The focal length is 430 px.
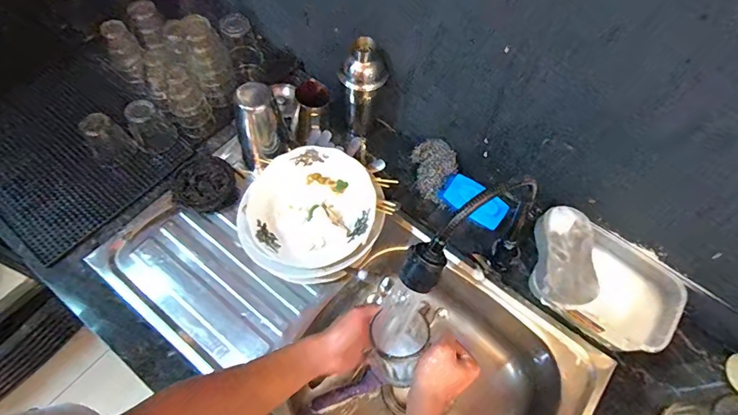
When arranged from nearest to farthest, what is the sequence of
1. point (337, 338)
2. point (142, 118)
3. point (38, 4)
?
point (337, 338), point (142, 118), point (38, 4)

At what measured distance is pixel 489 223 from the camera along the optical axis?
0.719 metres

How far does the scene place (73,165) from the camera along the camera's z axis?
0.771m

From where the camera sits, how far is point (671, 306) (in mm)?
633

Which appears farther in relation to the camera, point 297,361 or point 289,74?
point 289,74

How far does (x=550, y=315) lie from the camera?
681mm

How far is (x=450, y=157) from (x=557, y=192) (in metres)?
0.190

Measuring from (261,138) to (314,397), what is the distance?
43.5cm

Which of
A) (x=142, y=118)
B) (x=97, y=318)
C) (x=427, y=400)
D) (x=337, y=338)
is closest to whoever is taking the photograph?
(x=427, y=400)

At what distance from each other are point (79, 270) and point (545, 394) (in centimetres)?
74.9

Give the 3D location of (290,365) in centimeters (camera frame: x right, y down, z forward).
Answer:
(-9.7, 19.5, 52.5)

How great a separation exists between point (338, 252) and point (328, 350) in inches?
5.16

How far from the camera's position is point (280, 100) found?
85.2 cm

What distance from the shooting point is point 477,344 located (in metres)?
0.768

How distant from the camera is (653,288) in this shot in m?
0.661

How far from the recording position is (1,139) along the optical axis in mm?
731

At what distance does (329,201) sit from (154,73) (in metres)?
0.394

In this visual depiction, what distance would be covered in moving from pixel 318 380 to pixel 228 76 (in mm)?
552

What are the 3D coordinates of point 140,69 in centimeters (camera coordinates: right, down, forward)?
(-39.8, -24.1, 74.2)

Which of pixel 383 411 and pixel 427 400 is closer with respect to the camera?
pixel 427 400

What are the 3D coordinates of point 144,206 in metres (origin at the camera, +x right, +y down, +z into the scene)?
(-0.382, -0.001, 0.723)

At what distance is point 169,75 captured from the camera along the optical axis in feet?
2.281

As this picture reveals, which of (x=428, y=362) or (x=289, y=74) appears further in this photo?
(x=289, y=74)
